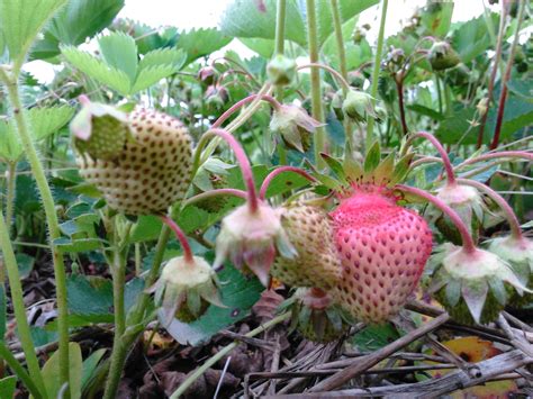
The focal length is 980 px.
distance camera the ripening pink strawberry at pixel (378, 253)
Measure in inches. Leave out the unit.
10.3
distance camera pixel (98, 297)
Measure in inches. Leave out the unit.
13.0
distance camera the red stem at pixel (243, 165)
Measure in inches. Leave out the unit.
9.4
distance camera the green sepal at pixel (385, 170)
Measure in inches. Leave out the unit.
11.2
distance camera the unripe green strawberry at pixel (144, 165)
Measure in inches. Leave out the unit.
9.5
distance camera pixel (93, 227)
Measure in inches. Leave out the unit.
12.0
